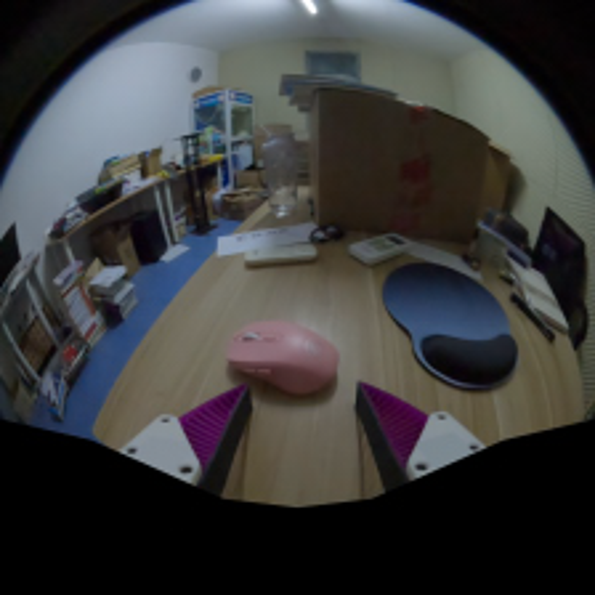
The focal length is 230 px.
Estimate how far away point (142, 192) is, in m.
1.884
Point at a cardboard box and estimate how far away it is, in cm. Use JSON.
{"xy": [378, 163], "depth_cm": 38.0}
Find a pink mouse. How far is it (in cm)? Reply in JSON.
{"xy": [290, 357], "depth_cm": 19.3}
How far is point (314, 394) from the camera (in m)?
0.200
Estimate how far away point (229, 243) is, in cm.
44.9
